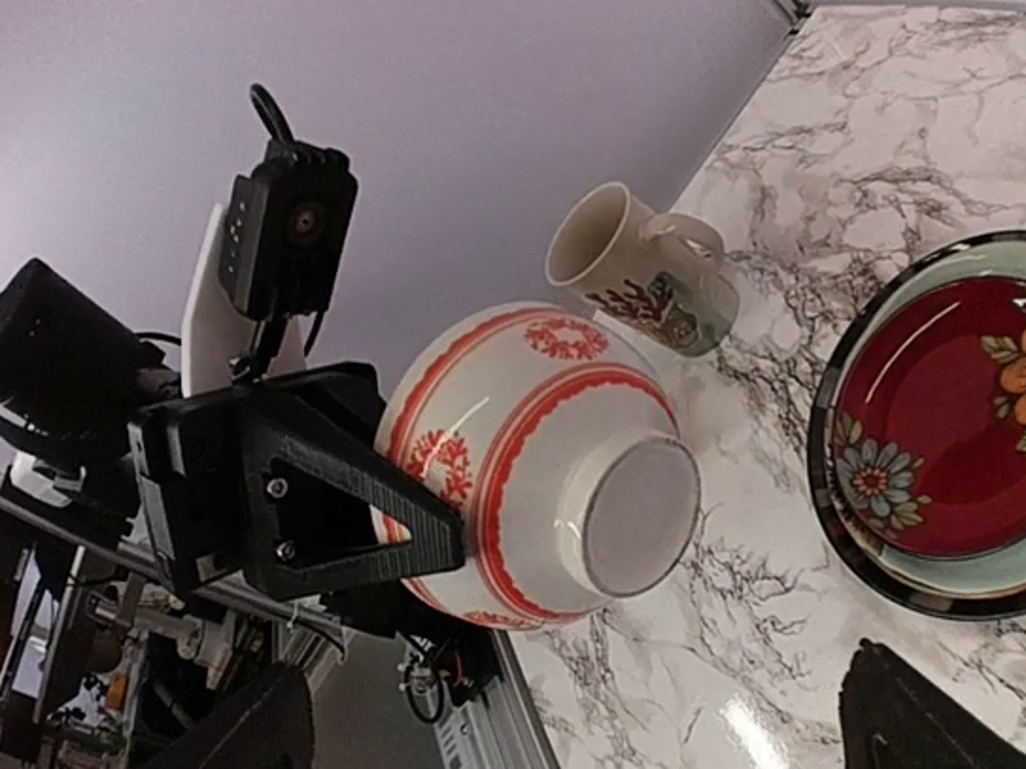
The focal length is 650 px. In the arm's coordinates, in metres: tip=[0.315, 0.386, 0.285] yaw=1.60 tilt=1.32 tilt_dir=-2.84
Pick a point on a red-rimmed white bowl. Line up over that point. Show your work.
Red-rimmed white bowl: at (530, 416)
Going straight down, the gripper lands at: (986, 745)
Error right in the picture ≈ -0.030 m
Error up in the picture ≈ 0.084 m
Picture right, in the arm's axes = (cos(yaw), sin(yaw)) = (cos(1.60), sin(1.60)) = (-0.029, 1.000)
Picture up, in the arm's axes = (-sin(yaw), cos(yaw)) = (-1.000, -0.029)
Move = error right × picture right + error up × picture up = -0.030 × (-0.029, 1.000) + 0.084 × (-1.000, -0.029) = (-0.083, -0.032) m
New position = tip + move = (0.315, 0.386) + (-0.083, -0.032) = (0.232, 0.354) m
Distance to move = √((-0.083)² + (-0.032)²) = 0.089 m
Lined up before moving (within 0.02 m)? 0.089 ≥ 0.02, so no
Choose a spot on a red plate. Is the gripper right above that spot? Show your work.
Red plate: at (970, 401)
Going straight down, the gripper lands at: (986, 745)
Error right in the picture ≈ 0.055 m (as if seen from straight overhead; perspective puts the point's pixel left of the landing spot)
Error up in the picture ≈ 0.165 m
Picture right, in the arm's axes = (cos(yaw), sin(yaw)) = (cos(1.60), sin(1.60)) = (-0.029, 1.000)
Picture up, in the arm's axes = (-sin(yaw), cos(yaw)) = (-1.000, -0.029)
Move = error right × picture right + error up × picture up = 0.055 × (-0.029, 1.000) + 0.165 × (-1.000, -0.029) = (-0.167, 0.050) m
New position = tip + move = (0.315, 0.386) + (-0.167, 0.050) = (0.148, 0.436) m
Distance to move = √((-0.167)² + 0.050²) = 0.174 m
Lined up (within 0.02 m)? 0.174 ≥ 0.02, so no
